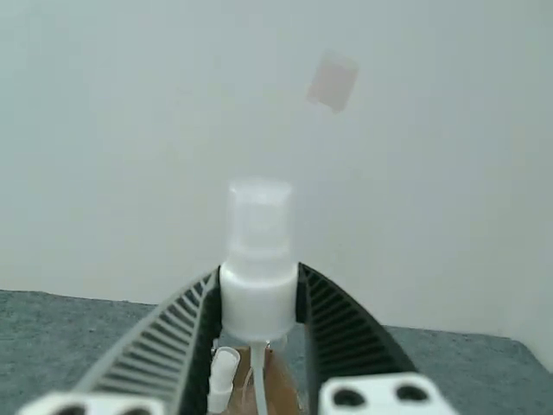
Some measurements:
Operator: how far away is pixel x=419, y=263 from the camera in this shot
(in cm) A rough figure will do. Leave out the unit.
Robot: 62
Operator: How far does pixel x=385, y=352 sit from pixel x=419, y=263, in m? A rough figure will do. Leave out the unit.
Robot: 0.58
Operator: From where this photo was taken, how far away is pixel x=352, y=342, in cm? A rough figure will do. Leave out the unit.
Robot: 9
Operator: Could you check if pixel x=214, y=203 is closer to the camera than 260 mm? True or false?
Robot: False.
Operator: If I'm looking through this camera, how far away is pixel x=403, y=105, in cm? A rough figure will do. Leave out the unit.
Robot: 52
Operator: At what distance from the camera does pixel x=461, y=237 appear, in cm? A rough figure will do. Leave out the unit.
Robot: 61
